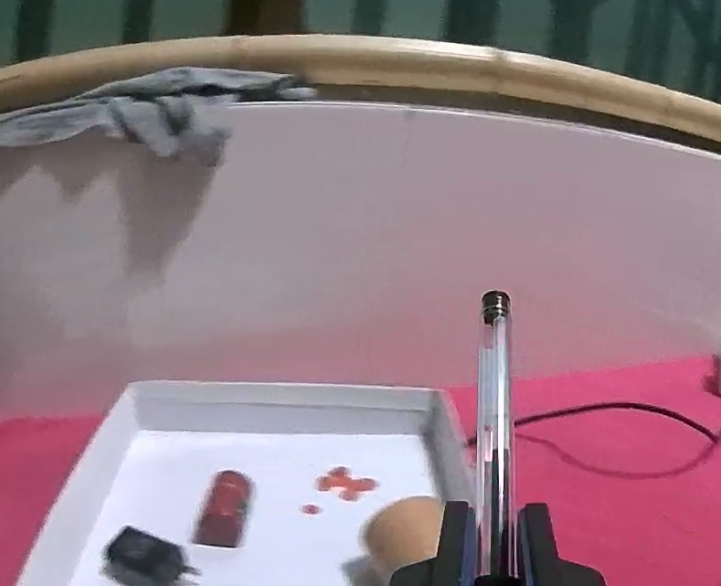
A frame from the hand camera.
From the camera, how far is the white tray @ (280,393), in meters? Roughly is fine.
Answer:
0.42 m
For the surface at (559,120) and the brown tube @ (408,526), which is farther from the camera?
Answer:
the surface at (559,120)
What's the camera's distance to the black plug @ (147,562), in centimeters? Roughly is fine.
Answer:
27 cm
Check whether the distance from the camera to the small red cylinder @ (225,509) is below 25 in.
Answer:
yes
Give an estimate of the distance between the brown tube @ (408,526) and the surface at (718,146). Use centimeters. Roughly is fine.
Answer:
57 cm
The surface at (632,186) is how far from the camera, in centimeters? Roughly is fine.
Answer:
49 cm
